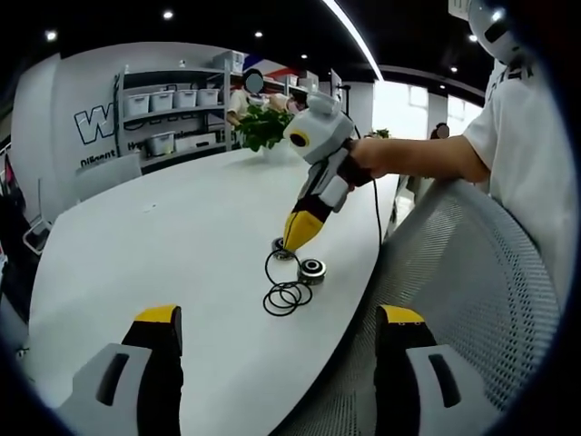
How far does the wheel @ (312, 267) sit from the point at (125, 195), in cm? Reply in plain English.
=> A straight line from the point at (125, 195) to the wheel @ (312, 267) would be 79 cm long.
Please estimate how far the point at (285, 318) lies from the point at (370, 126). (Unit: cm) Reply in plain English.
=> Measured point to point, the point at (285, 318) and the point at (370, 126) are 595 cm apart.
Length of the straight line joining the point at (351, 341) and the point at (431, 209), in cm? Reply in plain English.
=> From the point at (351, 341) to the point at (431, 209) it is 23 cm.
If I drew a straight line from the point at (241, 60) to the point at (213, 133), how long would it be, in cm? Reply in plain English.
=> Between the point at (241, 60) and the point at (213, 133), the distance is 131 cm.
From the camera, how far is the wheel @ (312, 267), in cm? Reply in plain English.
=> Seen from the camera, the wheel @ (312, 267) lies at a depth of 27 cm.
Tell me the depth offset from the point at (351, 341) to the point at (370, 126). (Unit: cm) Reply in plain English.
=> The distance from the camera to the point at (370, 126) exceeds that to the point at (351, 341) by 458 cm.
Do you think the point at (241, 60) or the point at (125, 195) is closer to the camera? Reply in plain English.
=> Weighing the point at (241, 60) against the point at (125, 195) for camera distance, the nearer is the point at (125, 195).
